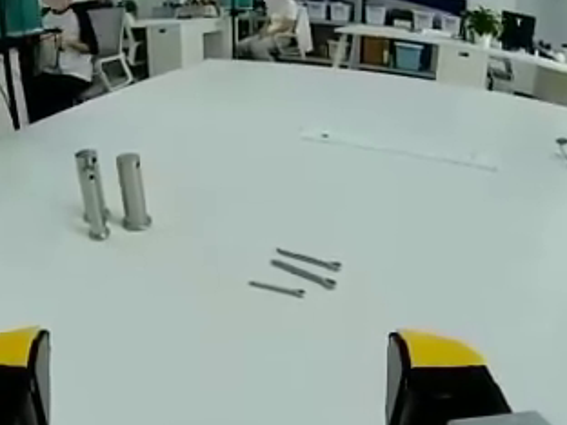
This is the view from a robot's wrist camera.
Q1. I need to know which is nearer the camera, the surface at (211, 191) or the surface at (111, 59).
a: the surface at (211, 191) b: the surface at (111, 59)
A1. a

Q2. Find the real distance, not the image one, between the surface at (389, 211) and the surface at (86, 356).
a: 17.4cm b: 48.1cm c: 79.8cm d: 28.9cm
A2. d

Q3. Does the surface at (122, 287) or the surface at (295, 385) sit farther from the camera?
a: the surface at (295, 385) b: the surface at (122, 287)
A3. b

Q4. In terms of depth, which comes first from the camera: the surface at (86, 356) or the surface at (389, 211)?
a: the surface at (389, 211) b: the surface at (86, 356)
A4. b

